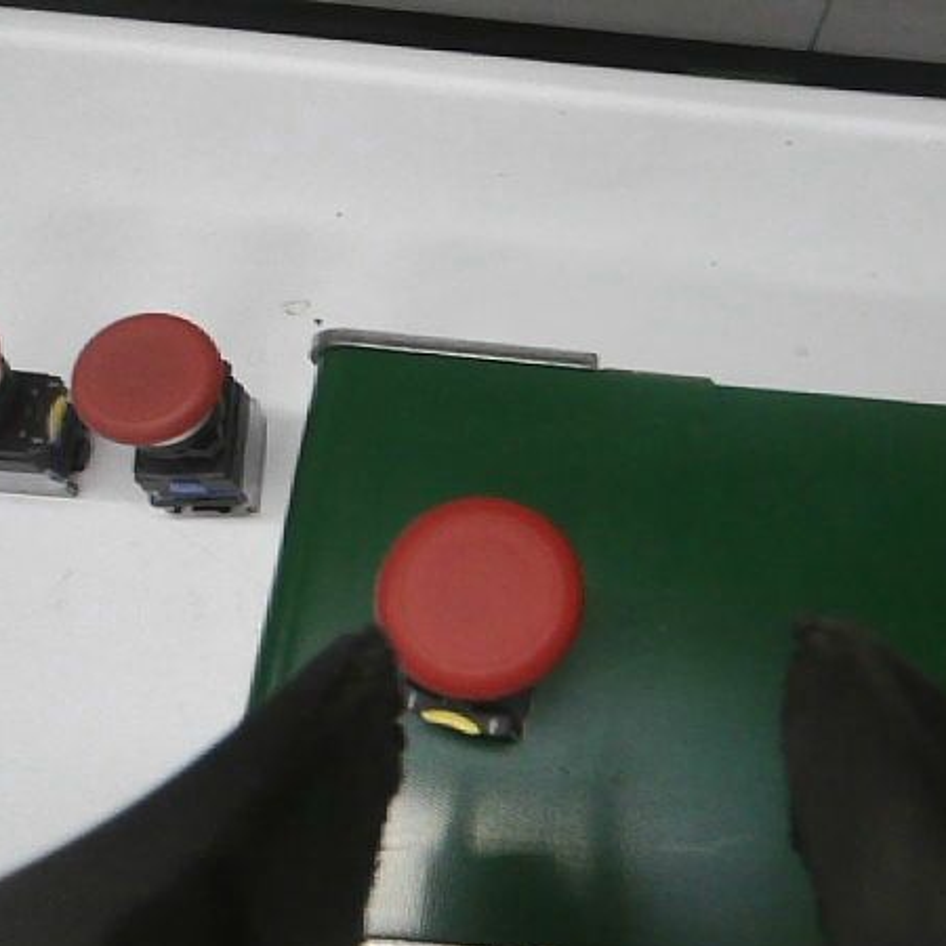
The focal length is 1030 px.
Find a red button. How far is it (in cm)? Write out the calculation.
Location: (482, 579)
Endpoints: (379, 599), (583, 599)
Size in the image = 583 - 379 = 204 px
Actual size: about 4.1 cm
Depth = focal length * actual size / size in the image = 1030 * 4.1 / 204 = 20.7 cm
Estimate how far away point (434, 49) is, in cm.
41.0
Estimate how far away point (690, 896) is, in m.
0.24
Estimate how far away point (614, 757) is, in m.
0.25
